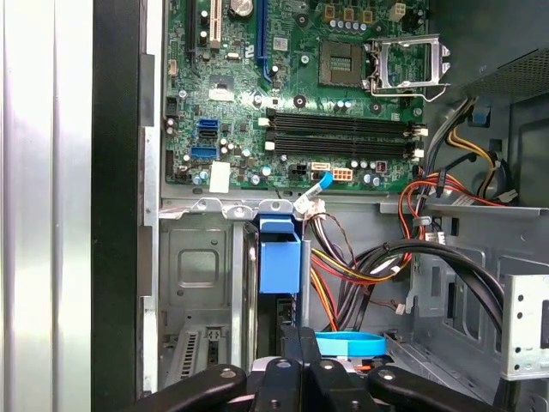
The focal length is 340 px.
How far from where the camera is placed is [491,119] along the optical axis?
0.357 m

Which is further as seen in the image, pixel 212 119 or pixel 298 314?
pixel 212 119

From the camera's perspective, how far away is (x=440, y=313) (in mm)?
298

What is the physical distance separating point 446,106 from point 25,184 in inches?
16.20

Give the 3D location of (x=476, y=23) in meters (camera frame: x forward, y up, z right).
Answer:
(0.277, 0.154, 0.167)

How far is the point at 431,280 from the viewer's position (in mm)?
297

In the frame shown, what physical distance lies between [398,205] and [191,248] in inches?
7.86

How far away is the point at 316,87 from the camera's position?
0.317m

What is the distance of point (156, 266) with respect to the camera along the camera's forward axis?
0.155m

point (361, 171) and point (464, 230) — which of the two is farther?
point (361, 171)

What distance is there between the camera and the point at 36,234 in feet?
0.986

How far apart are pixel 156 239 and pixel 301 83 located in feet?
0.726

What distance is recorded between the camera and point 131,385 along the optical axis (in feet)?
0.487

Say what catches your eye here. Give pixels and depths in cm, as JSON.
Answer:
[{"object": "disk", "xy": [280, 257], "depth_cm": 17.4}, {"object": "motherboard", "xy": [292, 112], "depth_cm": 31.4}]

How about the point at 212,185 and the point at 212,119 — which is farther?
the point at 212,119

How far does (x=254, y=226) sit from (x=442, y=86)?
24.6 cm

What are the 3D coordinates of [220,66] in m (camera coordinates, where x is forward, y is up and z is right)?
(0.302, 0.129, -0.048)

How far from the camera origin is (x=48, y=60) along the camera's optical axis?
11.70 inches
